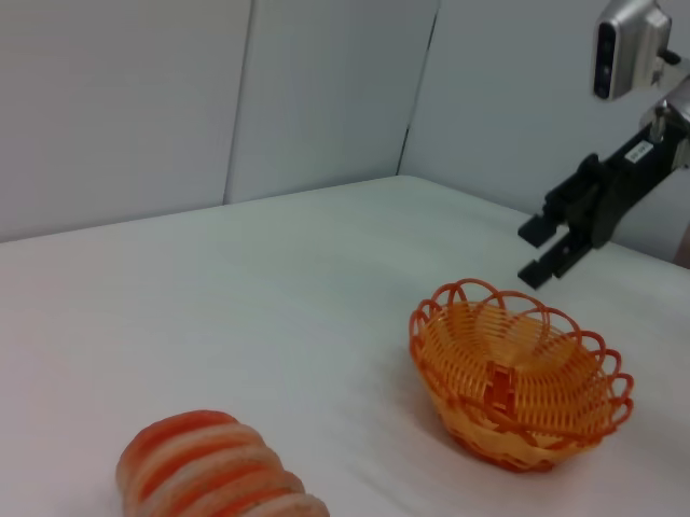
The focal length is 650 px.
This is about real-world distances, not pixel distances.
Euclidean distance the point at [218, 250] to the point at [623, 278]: 43 cm.
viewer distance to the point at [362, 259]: 59 cm.
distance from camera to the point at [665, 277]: 73 cm.
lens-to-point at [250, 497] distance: 23 cm.
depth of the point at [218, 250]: 54 cm.
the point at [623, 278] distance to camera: 70 cm.
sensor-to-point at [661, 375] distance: 49 cm.
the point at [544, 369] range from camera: 42 cm.
